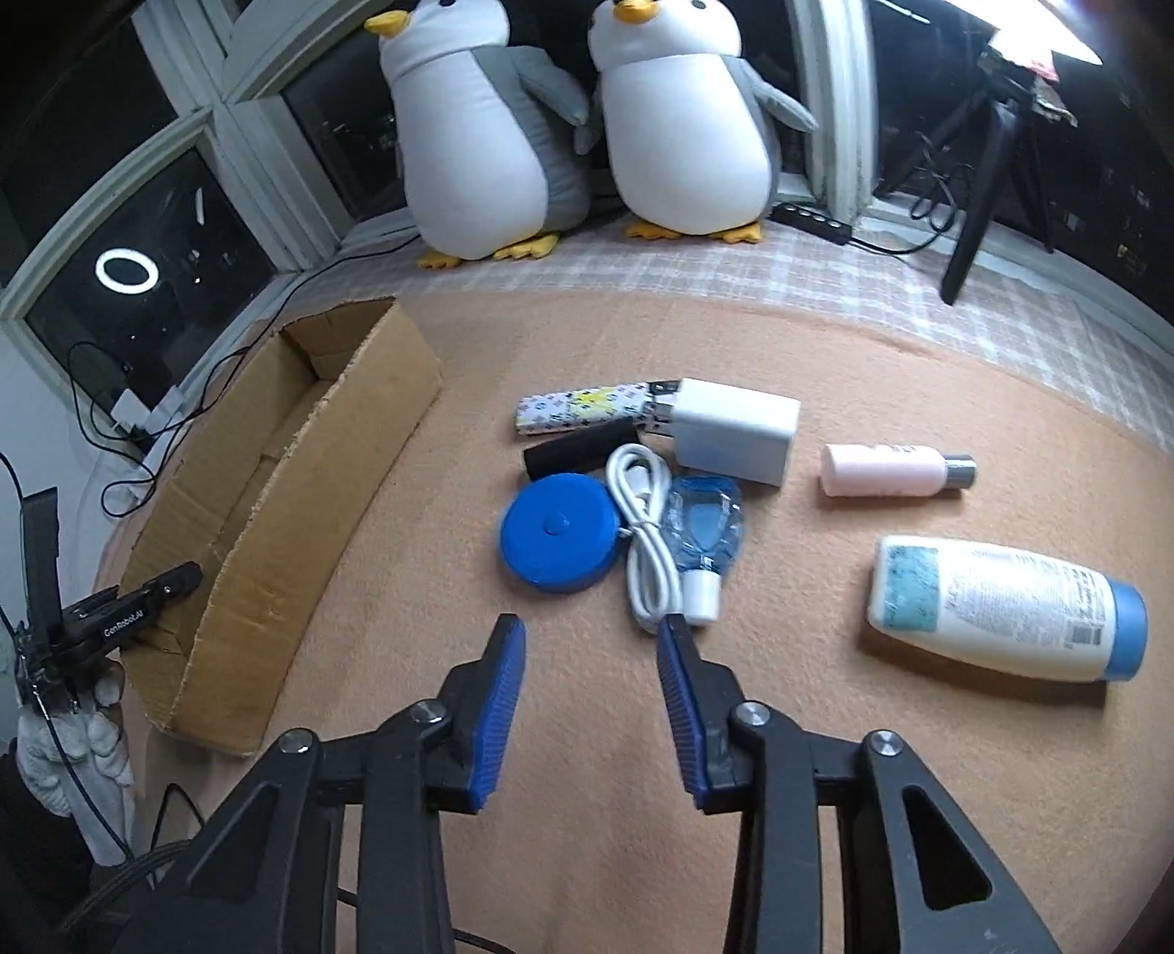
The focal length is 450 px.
In this image, is the round blue disc at (x=560, y=528) narrower than 2.9cm?
A: Yes B: No
Answer: B: No
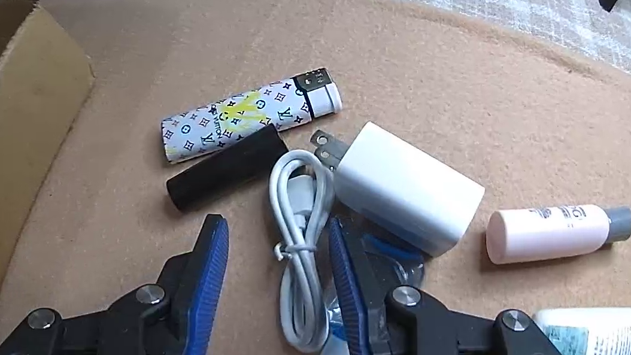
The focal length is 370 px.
In this image, is the white charger plug at (x=387, y=179) narrower than 5.2cm?
A: No B: Yes
Answer: B: Yes
